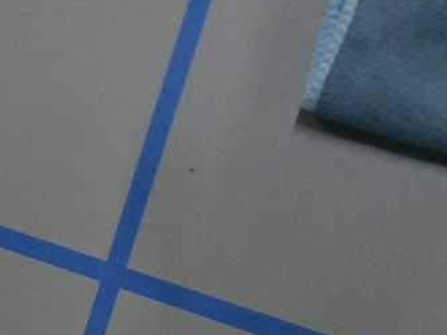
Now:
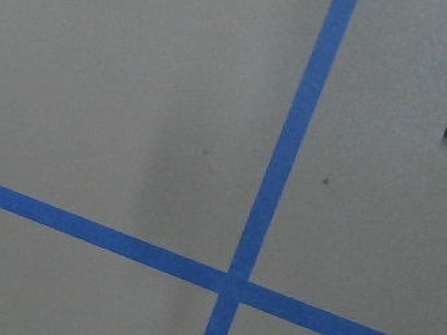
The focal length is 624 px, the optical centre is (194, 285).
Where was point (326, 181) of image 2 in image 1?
[192, 170]
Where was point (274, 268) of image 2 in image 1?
[151, 254]
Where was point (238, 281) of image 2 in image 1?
[117, 268]
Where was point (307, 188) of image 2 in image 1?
[175, 177]
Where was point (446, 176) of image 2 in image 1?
[299, 159]
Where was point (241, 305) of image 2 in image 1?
[121, 292]
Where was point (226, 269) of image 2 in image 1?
[105, 257]
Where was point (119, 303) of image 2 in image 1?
[6, 295]
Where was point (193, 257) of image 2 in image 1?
[74, 247]
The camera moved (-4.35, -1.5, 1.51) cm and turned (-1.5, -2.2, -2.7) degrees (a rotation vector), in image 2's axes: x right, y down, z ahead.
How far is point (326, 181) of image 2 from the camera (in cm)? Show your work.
Same point in image 1: (192, 170)
Lens distortion: small
Without the rotation = (192, 170) rotated by (1.5, 2.2, 2.7) degrees = (222, 154)
Disparity in x = 222 - 326 = -104 px
Pixels from centre = 222 - 194 = 28 px
Depth = (focal length · move right - pixels from centre · move ahead) / disparity = (624 · (-4.35) - 28 · 1.51) / (-104) = (-2714.4 - 42.28) / (-104) = -2756.68 / (-104) = 26.5 cm
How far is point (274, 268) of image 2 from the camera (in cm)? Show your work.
Same point in image 1: (151, 254)
Lens distortion: small
Without the rotation = (151, 254) rotated by (1.5, 2.2, 2.7) degrees = (177, 236)
Disparity in x = 177 - 274 = -97 px
Pixels from centre = 177 - 194 = -17 px
Depth = (focal length · move right - pixels from centre · move ahead) / disparity = (624 · (-4.35) - (-17) · 1.51) / (-97) = (-2714.4 - (-25.67)) / (-97) = -2688.73 / (-97) = 27.7 cm
